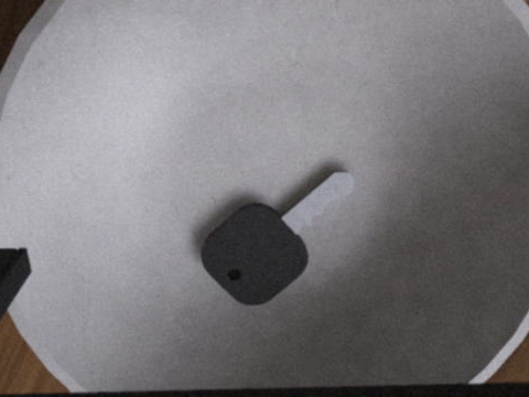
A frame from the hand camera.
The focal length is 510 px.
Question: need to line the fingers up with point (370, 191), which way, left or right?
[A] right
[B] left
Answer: [A]

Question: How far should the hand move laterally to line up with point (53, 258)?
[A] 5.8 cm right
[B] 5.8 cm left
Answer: [B]

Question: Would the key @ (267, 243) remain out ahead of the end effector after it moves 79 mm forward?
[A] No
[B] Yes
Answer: [A]

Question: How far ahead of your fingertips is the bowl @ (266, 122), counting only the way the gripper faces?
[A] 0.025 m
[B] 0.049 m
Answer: [B]

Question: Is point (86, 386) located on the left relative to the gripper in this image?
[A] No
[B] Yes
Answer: [B]

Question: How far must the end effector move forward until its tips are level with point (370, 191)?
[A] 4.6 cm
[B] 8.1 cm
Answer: [A]

